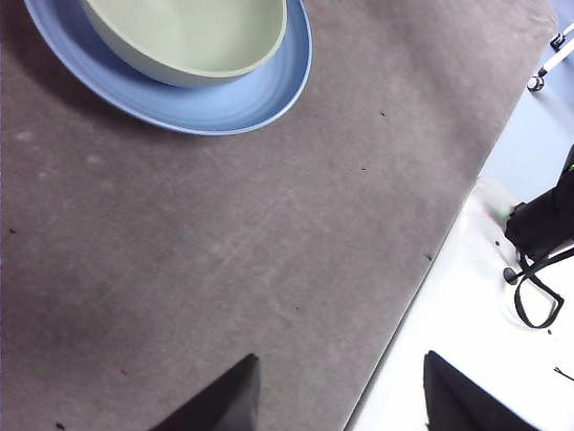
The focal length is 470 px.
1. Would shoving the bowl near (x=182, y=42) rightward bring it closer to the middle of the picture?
Yes
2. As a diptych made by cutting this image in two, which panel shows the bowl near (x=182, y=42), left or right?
Left
